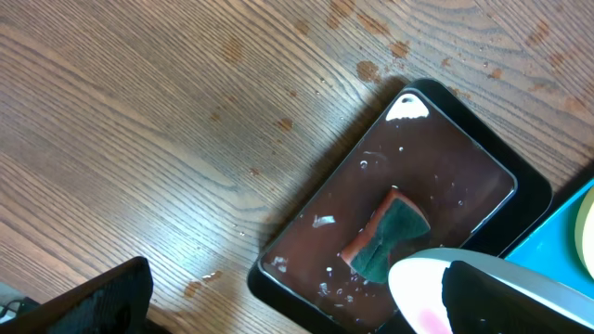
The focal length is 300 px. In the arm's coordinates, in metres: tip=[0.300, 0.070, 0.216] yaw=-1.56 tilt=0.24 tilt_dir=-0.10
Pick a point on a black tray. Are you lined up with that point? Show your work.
Black tray: at (524, 207)
Going straight down, the gripper lands at: (291, 153)
Offset right in the picture ≈ 0.237 m
Offset up in the picture ≈ -0.050 m
Picture right, in the arm's axes = (cos(yaw), sin(yaw)) = (cos(-1.56), sin(-1.56)) = (0.011, -1.000)
Picture up, in the arm's axes = (-sin(yaw), cos(yaw)) = (1.000, 0.011)
Move = offset right × picture right + offset up × picture up = 0.237 × (0.011, -1.000) + (-0.050) × (1.000, 0.011) = (-0.047, -0.238) m
Goal = tip + move = (0.300, 0.070) + (-0.047, -0.238) = (0.253, -0.168) m
Distance to move = √((-0.047)² + (-0.238)²) = 0.243 m
Lined up (within 0.02 m)? 0.243 ≥ 0.02, so no
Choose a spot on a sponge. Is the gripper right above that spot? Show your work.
Sponge: at (399, 224)
Going straight down, the gripper lands at: (291, 153)
Offset right in the picture ≈ 0.110 m
Offset up in the picture ≈ -0.067 m
Picture right, in the arm's axes = (cos(yaw), sin(yaw)) = (cos(-1.56), sin(-1.56)) = (0.011, -1.000)
Picture up, in the arm's axes = (-sin(yaw), cos(yaw)) = (1.000, 0.011)
Move = offset right × picture right + offset up × picture up = 0.110 × (0.011, -1.000) + (-0.067) × (1.000, 0.011) = (-0.066, -0.111) m
Goal = tip + move = (0.300, 0.070) + (-0.066, -0.111) = (0.234, -0.041) m
Distance to move = √((-0.066)² + (-0.111)²) = 0.129 m
Lined up (within 0.02 m)? 0.129 ≥ 0.02, so no
